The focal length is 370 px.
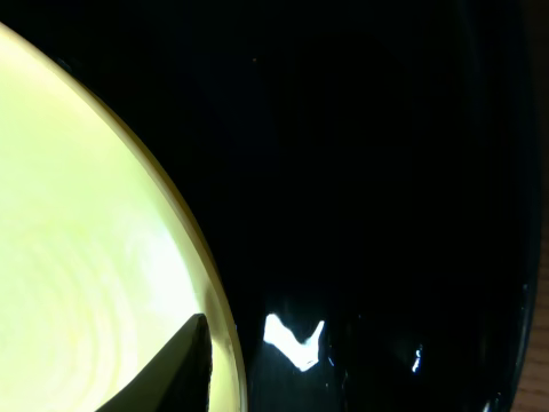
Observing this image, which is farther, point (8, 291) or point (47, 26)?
point (8, 291)

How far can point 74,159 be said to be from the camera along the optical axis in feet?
0.292

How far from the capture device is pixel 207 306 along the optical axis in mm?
96

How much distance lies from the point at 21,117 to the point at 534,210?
123 millimetres

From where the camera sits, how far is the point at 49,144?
8.8 cm

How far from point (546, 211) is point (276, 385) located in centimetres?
8.0

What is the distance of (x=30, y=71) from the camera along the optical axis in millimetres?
84

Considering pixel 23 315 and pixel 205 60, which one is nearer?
pixel 205 60

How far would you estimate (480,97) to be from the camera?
8.0 centimetres

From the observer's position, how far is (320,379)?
0.101 metres

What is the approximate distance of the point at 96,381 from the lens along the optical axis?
11.0 cm

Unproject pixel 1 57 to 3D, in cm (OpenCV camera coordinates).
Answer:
(-6.4, -3.5, 8.3)

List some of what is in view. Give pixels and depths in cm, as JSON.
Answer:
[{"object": "dark tray", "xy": [415, 172], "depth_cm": 8.1}, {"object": "plate", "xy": [38, 229], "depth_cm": 9.6}]

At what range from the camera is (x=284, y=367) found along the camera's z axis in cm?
10.1

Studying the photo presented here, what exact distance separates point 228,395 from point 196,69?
0.285ft

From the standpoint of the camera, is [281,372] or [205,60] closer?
[205,60]

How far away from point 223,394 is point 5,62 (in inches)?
4.01

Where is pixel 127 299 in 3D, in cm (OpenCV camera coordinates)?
(-4.0, 2.5, 9.9)
